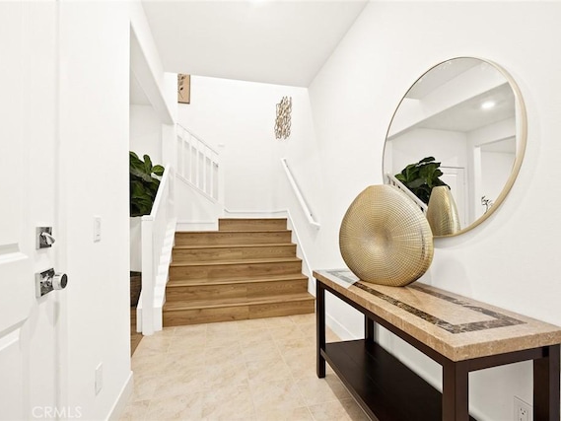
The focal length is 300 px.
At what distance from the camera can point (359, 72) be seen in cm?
226

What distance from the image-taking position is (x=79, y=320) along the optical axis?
3.88 ft

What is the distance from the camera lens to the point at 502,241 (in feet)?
3.84

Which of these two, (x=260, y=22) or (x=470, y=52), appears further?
(x=260, y=22)

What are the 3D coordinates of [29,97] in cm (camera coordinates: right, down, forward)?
(-71, -32, 86)

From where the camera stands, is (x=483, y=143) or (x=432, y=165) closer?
(x=483, y=143)

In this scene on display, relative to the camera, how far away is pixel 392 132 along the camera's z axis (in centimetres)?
183

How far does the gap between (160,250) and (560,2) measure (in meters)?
3.34

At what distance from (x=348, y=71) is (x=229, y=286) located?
2350 mm

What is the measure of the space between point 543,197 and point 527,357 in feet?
1.74

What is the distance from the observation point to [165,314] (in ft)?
9.27

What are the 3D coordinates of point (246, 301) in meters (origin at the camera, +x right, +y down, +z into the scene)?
(-0.34, 0.94, 3.09)

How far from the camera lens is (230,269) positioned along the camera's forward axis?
3380mm

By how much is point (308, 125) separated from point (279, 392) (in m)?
2.69

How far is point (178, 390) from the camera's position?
182 centimetres

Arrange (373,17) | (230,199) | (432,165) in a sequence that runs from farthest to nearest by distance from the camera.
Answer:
(230,199)
(373,17)
(432,165)

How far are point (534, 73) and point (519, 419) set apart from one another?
4.15 ft

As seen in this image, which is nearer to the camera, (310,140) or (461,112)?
(461,112)

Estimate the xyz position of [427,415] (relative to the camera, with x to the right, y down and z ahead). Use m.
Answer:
(0.62, 0.87, 1.25)

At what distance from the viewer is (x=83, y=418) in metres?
1.21

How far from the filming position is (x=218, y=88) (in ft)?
16.6

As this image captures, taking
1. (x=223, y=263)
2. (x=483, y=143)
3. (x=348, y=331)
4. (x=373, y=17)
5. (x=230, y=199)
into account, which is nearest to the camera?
(x=483, y=143)

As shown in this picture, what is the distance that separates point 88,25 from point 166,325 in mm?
2441
